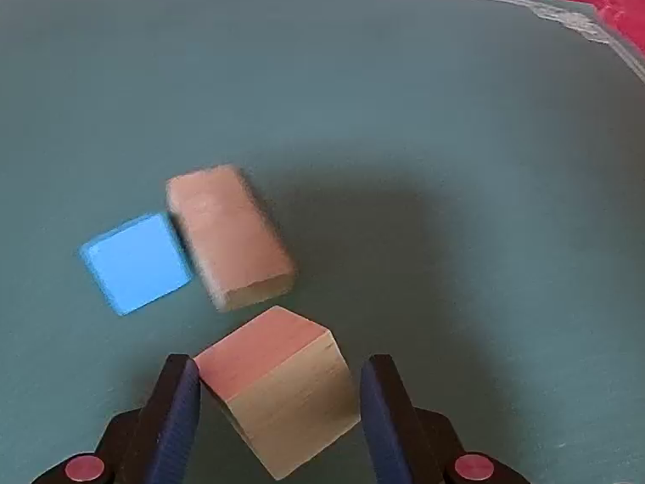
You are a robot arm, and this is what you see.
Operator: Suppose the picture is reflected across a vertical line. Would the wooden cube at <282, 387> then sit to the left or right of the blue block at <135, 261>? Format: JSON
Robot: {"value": "left"}
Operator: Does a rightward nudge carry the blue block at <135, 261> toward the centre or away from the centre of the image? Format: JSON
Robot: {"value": "toward the centre"}
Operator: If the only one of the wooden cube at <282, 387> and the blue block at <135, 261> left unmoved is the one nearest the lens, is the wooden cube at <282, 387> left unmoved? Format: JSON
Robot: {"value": "yes"}
